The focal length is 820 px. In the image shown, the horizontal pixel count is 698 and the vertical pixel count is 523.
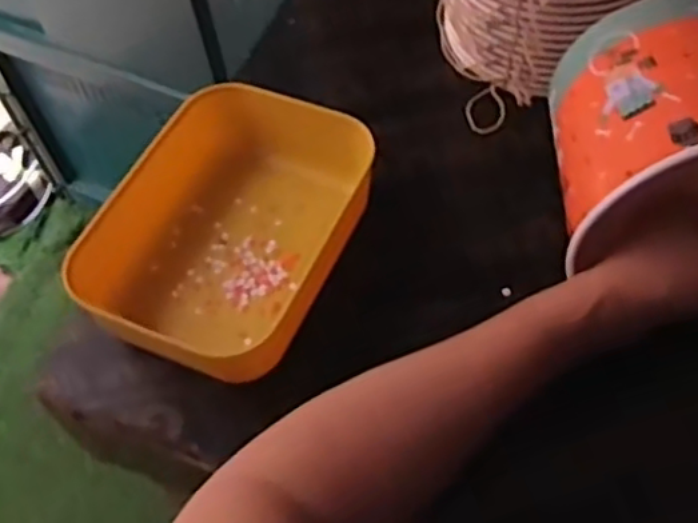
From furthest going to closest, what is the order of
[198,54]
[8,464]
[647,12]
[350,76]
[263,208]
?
[8,464]
[198,54]
[350,76]
[263,208]
[647,12]

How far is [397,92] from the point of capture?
630 millimetres

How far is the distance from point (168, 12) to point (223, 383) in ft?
2.220

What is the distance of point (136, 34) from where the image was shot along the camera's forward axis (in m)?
1.105

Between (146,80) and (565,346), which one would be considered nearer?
(565,346)

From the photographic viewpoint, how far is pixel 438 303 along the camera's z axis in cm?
52.8

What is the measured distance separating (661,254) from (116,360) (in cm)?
32.5

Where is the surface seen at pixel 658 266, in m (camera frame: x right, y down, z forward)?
(0.162, 0.002, 0.423)

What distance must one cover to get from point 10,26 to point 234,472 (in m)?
1.098

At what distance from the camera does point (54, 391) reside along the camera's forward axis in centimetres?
50.7

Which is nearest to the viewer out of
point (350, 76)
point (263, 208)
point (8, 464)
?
point (263, 208)

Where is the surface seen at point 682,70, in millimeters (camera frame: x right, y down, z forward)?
(176, -101, 425)

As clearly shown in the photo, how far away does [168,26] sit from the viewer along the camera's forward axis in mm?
1049

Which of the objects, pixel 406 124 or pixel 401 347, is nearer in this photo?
pixel 401 347

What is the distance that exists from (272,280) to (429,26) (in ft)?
0.854

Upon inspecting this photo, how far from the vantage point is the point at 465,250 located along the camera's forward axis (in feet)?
1.793

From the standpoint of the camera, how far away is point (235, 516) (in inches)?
14.54

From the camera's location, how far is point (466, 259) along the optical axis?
542mm

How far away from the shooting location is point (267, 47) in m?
0.660

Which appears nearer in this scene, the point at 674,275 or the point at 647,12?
the point at 674,275

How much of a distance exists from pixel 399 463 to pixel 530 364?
0.283 ft

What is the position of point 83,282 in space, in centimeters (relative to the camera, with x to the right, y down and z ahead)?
(-15.8, 1.2, 49.5)

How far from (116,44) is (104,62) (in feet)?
0.178
